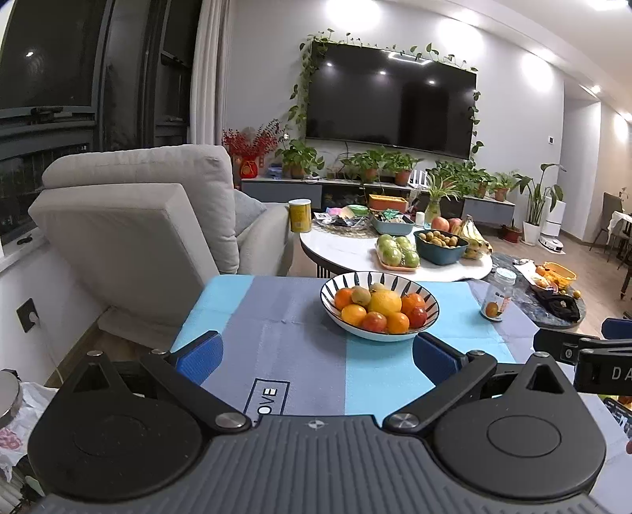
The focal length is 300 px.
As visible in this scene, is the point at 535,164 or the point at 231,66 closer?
the point at 231,66

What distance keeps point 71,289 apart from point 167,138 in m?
1.509

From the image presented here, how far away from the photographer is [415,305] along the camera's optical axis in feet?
1.406

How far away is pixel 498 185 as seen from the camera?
102.12 inches

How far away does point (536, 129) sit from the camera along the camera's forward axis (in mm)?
2516

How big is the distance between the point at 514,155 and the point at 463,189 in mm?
936

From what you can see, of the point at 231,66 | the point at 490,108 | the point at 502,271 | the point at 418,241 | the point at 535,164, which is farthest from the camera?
the point at 535,164

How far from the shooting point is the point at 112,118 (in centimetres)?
116.6

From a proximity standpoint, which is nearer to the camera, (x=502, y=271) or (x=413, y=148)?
(x=502, y=271)

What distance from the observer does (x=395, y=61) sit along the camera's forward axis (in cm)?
220.5

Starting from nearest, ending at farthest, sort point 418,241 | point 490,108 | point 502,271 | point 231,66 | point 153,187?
point 502,271
point 153,187
point 418,241
point 231,66
point 490,108

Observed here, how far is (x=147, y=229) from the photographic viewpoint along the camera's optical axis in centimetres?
51.3

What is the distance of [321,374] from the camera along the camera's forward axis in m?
0.336

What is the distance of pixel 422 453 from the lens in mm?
45

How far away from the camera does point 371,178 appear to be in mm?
2542

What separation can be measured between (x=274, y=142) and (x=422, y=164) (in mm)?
1415

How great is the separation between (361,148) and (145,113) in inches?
74.24

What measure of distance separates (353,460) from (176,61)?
2464mm

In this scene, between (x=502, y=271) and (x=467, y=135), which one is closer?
(x=502, y=271)

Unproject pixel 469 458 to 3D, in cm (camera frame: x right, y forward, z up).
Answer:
(2.9, 4.1, -3.6)

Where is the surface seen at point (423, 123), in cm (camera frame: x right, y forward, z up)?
(102.2, 246.6, 135.1)

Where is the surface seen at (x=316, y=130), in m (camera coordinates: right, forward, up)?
(0.005, 2.479, 1.211)

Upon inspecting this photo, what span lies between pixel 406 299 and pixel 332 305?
0.378 feet
